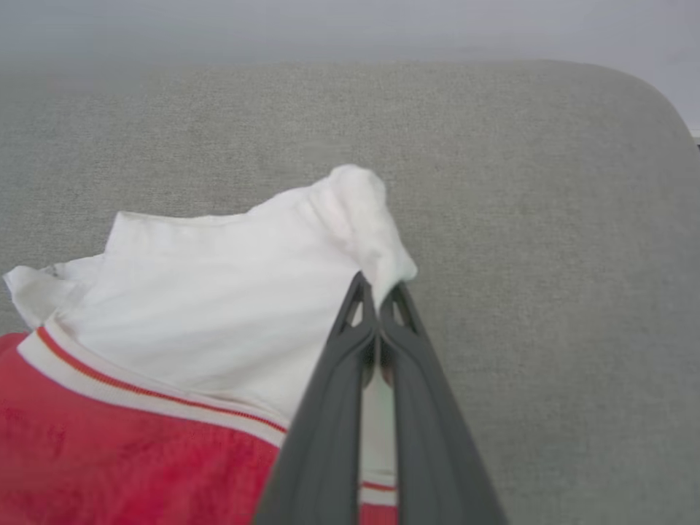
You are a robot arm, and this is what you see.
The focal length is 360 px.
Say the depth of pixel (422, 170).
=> around 249mm
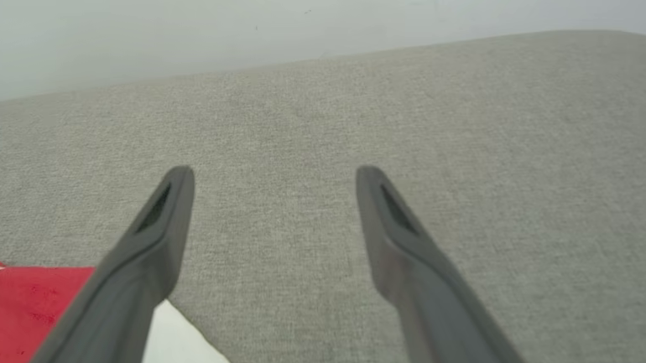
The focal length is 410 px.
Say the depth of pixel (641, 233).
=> around 230mm
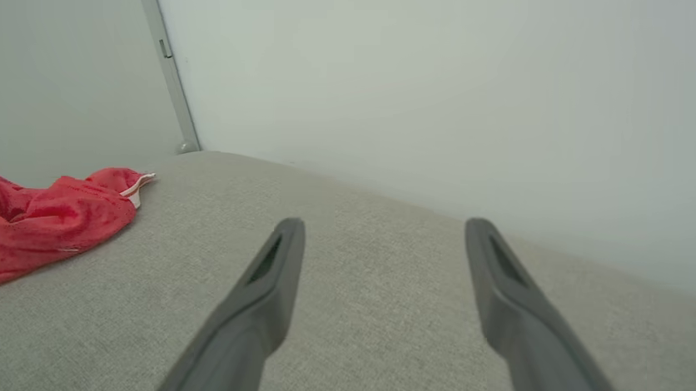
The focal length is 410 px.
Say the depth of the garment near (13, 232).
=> around 364mm
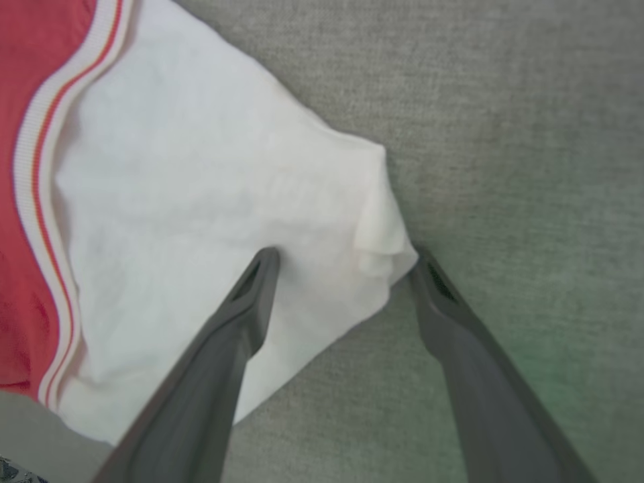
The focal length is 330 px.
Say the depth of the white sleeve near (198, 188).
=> around 105mm
